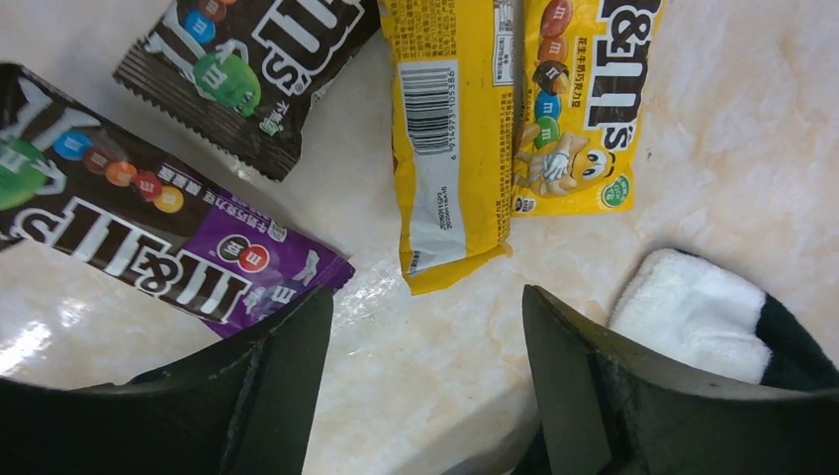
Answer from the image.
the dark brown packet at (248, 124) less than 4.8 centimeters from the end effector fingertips Nope
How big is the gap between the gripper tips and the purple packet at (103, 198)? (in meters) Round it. Estimated at 0.11 meters.
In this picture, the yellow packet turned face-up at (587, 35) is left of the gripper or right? Looks like right.
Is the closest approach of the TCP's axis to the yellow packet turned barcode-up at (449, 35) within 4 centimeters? Nope
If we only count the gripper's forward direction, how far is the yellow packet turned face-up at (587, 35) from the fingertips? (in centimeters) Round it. 8 centimeters more.
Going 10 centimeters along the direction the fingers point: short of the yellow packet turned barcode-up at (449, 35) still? Nope
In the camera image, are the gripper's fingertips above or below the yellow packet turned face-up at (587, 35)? The gripper's fingertips appear below the yellow packet turned face-up at (587, 35) in the camera image.
